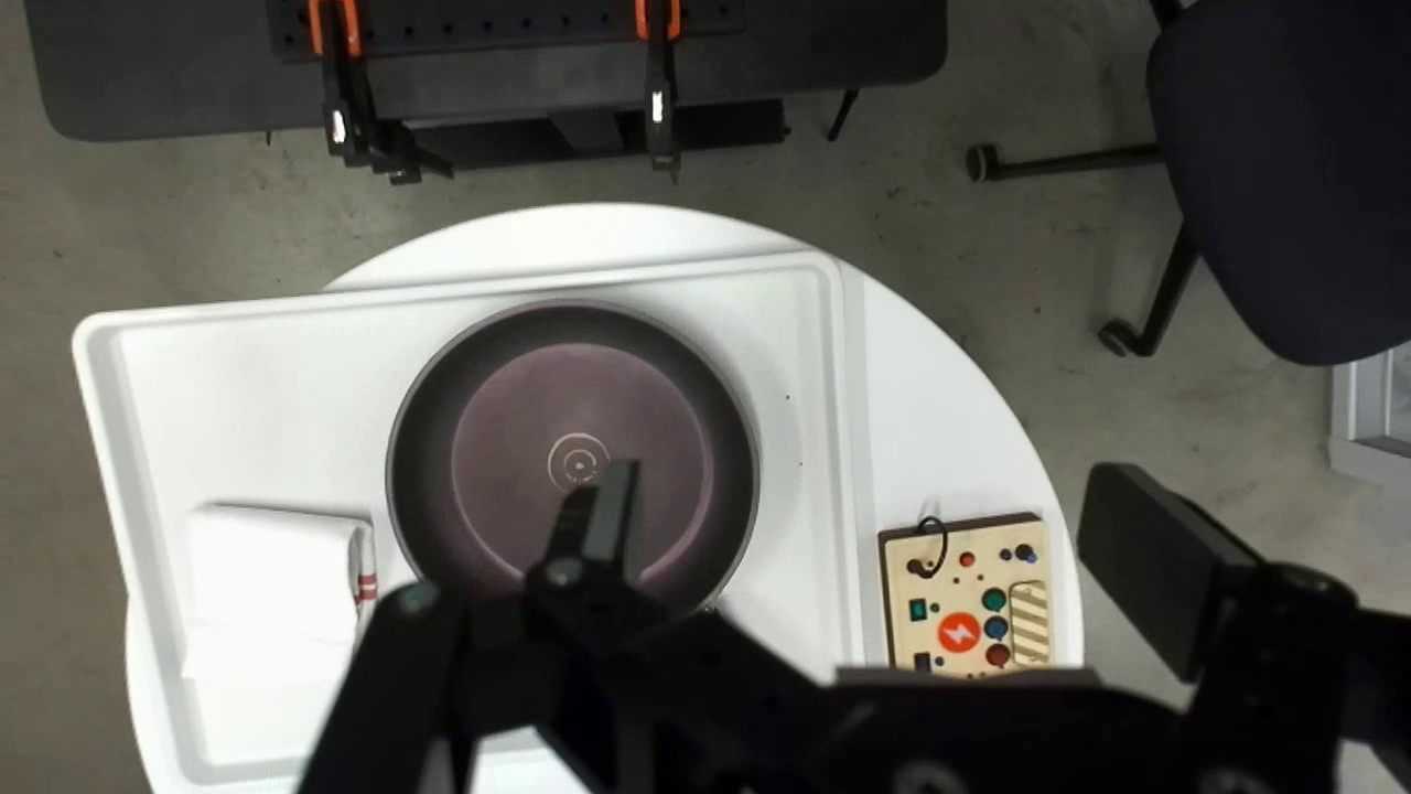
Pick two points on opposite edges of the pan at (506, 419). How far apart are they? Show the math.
True size ≈ 30.0 cm
Opposite edges: (395, 440), (753, 465)
Size in pixels = √((753 − 395)² + (465 − 440)²) = 359 px
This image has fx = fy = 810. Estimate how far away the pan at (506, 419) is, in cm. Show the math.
Distance = focal length × true size ÷ size in pixels = 810 × 30.0 ÷ 359 = 67.7 cm
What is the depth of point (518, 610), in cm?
11.3
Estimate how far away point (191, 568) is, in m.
0.733
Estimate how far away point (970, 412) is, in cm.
71.9
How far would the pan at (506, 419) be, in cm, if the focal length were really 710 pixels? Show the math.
Distance = focal length × true size ÷ size in pixels = 710 × 30.0 ÷ 359 = 59.3 cm
